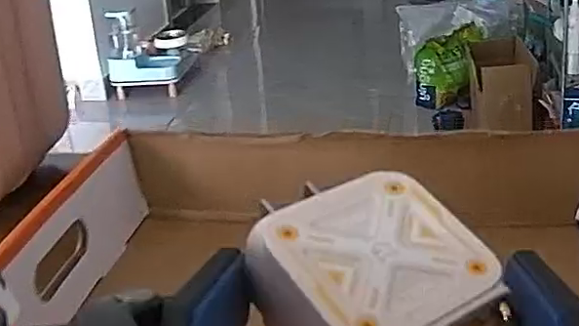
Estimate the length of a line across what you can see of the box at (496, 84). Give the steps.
Actual size ≈ 20.7 cm
Opposite edges: (470, 84), (536, 84)
Size in the image = 536 - 470 = 66 px
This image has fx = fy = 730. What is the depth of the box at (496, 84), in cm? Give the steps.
Distance = focal length * actual size / size in the image = 730 * 20.7 / 66 = 229.0 cm
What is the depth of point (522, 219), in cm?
46.4
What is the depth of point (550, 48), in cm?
218.2
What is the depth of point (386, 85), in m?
2.882
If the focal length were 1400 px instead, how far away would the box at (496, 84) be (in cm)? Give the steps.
Distance = focal length * actual size / size in the image = 1400 * 20.7 / 66 = 439.1 cm
